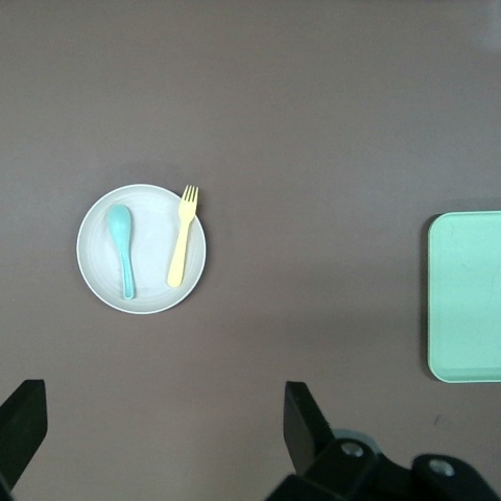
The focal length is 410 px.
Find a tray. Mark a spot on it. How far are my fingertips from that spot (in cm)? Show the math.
Where the fingertips would meet: at (165, 407), depth ~ 16.4 cm
Tray: at (475, 296), depth ~ 61.8 cm
Ahead = object depth - fingertip depth = 61.8 - 16.4 = 45.4 cm
Right of the fingertips ~ 44.9 cm
Down from the fingertips ~ 0.2 cm
Straight-line distance = sqrt(ahead**2 + right**2 + down**2) = sqrt(45.4**2 + 44.9**2 + 0.2**2) = 63.9 cm
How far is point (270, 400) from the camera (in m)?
0.640
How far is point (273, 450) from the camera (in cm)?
64.2
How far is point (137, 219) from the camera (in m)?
0.633
